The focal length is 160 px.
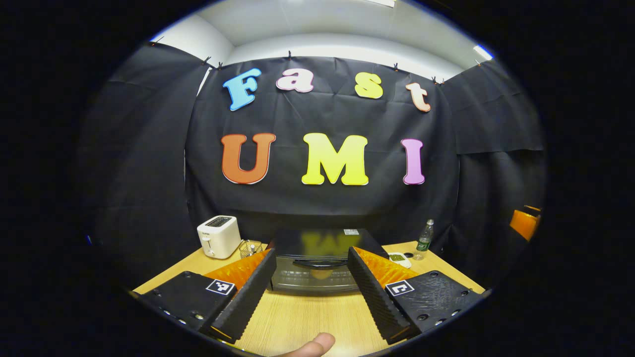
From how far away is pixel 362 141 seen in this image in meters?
0.760

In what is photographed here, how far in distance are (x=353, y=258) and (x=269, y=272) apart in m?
0.076

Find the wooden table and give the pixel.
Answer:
(307,317)

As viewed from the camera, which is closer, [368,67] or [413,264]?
[413,264]

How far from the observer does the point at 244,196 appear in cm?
71.1

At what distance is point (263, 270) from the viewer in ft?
0.334

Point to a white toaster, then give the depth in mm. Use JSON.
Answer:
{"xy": [219, 237], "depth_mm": 462}

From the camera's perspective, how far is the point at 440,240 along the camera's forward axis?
709 mm

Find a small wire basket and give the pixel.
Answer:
(248, 246)

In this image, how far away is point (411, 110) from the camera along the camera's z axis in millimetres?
744

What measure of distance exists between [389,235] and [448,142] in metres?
0.727

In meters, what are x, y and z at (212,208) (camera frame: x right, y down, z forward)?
(-0.552, 0.159, 0.711)

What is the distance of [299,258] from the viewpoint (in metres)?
0.327

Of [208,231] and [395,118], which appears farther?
[395,118]

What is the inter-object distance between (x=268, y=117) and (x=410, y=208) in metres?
0.943

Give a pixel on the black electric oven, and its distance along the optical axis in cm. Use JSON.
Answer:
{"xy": [313, 271], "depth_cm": 34.1}

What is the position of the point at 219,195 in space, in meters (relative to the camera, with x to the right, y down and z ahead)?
(-0.492, 0.080, 0.704)

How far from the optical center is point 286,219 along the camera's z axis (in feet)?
2.335

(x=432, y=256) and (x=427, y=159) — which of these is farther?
(x=427, y=159)

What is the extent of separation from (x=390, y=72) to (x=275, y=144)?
0.980 meters

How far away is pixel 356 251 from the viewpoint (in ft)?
0.433
